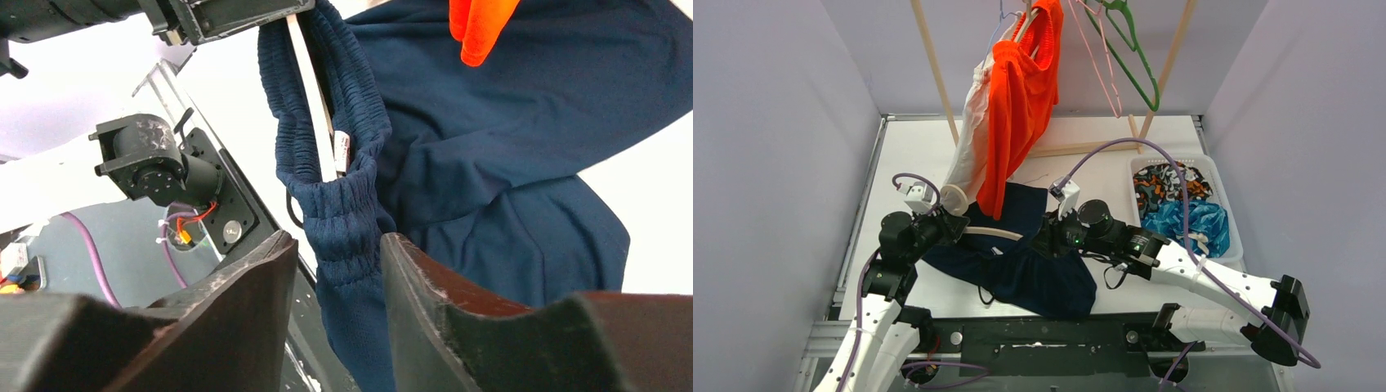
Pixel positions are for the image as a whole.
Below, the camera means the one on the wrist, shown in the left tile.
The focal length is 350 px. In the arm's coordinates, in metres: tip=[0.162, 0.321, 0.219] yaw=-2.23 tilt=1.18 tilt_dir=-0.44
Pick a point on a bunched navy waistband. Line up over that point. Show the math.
Bunched navy waistband: pixel (346, 212)
Where the gripper would land: (443, 265)
Offset right in the image ≈ -0.017 m
Offset up in the image ≈ 0.020 m
Image right, in the arm's axes = (cos(yaw), sin(yaw)) = (cos(-2.23), sin(-2.23)) = (-0.612, -0.790)
Image up, in the arm's axes = (-sin(yaw), cos(yaw)) = (0.790, -0.612)
Move = offset right × image right + offset up × image up = -0.017 × (-0.612, -0.790) + 0.020 × (0.790, -0.612) = (0.026, 0.001) m
New position = tip + move = (0.162, 0.321) + (0.026, 0.001) = (0.188, 0.322) m
Distance to move = √(0.026² + 0.001²) = 0.026 m
Lined up already (within 0.02 m)? 0.026 ≥ 0.02, so no
